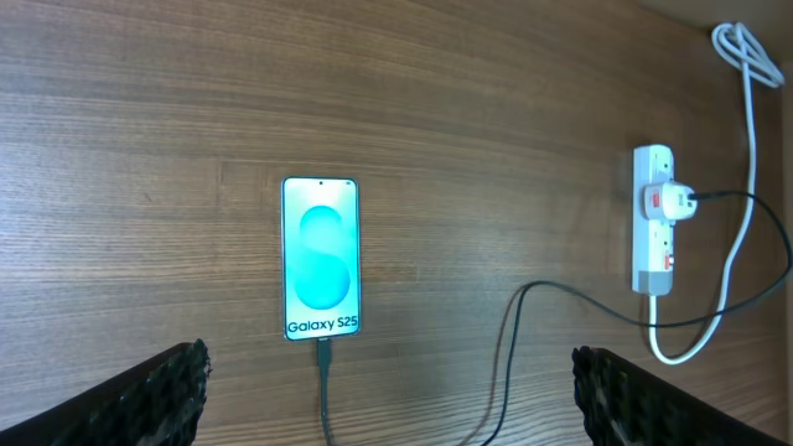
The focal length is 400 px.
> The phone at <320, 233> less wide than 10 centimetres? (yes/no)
yes
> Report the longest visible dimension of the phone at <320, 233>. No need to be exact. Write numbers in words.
fourteen centimetres
